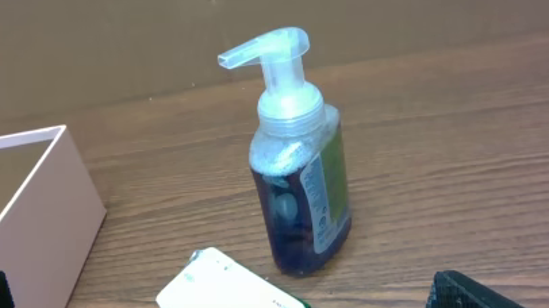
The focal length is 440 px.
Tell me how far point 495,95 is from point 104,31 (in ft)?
1.621

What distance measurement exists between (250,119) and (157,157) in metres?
0.122

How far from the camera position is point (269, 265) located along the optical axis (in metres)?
0.339

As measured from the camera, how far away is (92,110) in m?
0.645

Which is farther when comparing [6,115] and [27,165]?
[6,115]

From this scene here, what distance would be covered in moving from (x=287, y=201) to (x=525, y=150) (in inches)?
9.39

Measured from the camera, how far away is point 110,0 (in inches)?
22.35

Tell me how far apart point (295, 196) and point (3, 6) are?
544 millimetres

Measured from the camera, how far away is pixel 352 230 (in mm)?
357

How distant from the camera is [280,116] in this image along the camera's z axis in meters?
0.271

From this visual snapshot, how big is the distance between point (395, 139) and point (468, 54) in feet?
0.691

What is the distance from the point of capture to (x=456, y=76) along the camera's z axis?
0.539 metres

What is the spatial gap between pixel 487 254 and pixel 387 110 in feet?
0.704

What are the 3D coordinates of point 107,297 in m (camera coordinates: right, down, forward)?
(-0.131, 0.113, 0.334)

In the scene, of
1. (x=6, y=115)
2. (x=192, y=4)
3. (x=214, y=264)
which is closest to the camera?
(x=214, y=264)

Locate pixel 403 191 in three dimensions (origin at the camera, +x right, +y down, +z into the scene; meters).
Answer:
(0.106, 0.031, 0.386)

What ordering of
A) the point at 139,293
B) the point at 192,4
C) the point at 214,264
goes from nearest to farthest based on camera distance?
the point at 214,264, the point at 139,293, the point at 192,4

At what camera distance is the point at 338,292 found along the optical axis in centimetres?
31.1

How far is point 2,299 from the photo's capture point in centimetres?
8.7

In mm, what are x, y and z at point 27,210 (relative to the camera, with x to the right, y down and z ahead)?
(-179, 41, 299)

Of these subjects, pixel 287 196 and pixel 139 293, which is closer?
pixel 287 196

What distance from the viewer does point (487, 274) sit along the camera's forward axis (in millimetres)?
307

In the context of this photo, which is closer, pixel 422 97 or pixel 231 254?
pixel 231 254
